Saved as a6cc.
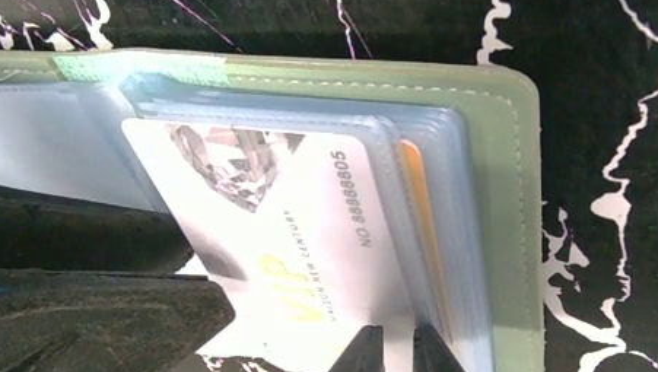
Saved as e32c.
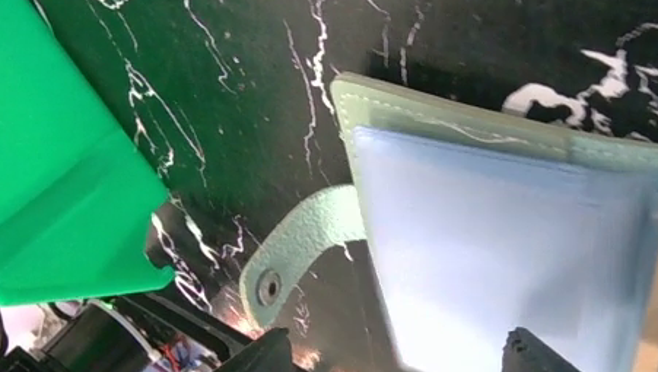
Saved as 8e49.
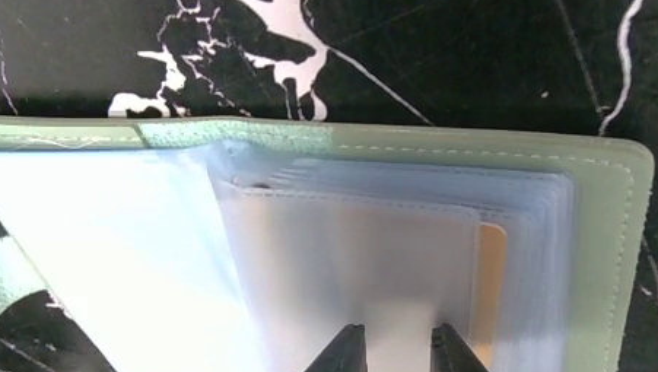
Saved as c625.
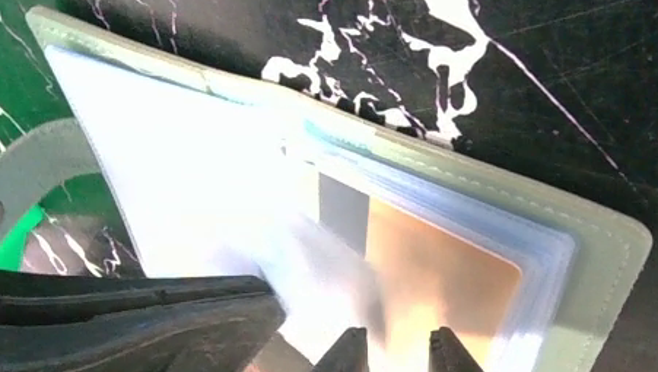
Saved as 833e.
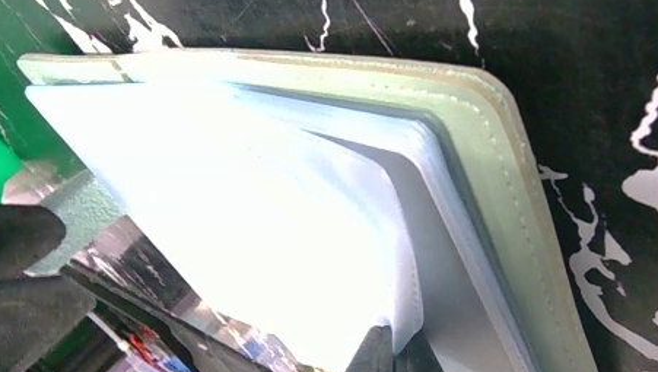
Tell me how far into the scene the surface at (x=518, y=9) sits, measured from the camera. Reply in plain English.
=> In this image, the depth of the surface at (x=518, y=9) is roughly 8 cm.
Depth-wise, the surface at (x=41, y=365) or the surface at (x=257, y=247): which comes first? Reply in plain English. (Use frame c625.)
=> Measured from the camera, the closer of the surface at (x=41, y=365) and the surface at (x=257, y=247) is the surface at (x=41, y=365).
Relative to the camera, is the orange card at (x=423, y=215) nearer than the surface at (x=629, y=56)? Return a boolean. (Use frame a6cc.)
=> false
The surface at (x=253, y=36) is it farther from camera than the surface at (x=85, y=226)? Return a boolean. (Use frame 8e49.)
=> false
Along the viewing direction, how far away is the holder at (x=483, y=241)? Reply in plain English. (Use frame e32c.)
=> Along the camera's viewing axis, the holder at (x=483, y=241) is 14 cm out.
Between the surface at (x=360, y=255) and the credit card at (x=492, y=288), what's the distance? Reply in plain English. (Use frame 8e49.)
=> The distance from the surface at (x=360, y=255) to the credit card at (x=492, y=288) is 3 cm.
